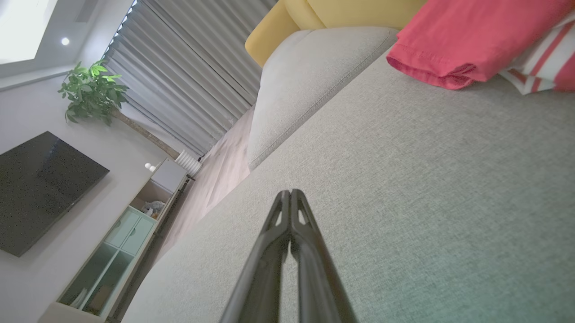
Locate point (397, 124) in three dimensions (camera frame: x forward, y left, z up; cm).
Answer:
(21.5, -10.7, 5.4)

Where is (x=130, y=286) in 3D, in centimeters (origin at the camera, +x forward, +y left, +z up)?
(195.6, 141.9, -97.4)

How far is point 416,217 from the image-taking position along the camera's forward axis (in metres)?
0.149

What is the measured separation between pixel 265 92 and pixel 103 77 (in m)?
2.937

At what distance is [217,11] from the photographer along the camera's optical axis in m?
2.894

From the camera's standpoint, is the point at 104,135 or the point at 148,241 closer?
the point at 148,241

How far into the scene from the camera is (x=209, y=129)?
377.3 cm

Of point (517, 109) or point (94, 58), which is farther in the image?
point (94, 58)

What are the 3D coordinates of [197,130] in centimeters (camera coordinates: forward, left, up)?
(377.2, 154.6, 84.3)

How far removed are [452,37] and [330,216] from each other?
19.3 cm

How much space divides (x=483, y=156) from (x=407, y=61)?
0.426ft

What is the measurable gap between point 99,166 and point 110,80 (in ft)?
3.823

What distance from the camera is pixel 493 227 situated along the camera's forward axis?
11.8 centimetres

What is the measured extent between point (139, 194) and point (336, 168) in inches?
118.74

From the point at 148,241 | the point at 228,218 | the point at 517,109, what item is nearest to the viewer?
the point at 517,109

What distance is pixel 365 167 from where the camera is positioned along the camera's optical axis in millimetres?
209

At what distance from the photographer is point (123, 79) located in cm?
328.6

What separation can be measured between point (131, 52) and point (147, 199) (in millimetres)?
2181

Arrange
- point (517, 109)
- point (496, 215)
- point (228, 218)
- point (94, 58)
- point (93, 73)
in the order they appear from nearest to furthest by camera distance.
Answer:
point (496, 215), point (517, 109), point (228, 218), point (93, 73), point (94, 58)

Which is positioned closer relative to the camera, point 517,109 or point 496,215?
point 496,215

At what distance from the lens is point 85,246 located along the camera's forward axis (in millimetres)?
1945

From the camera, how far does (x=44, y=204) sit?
6.066 feet

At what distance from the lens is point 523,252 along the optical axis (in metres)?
0.103
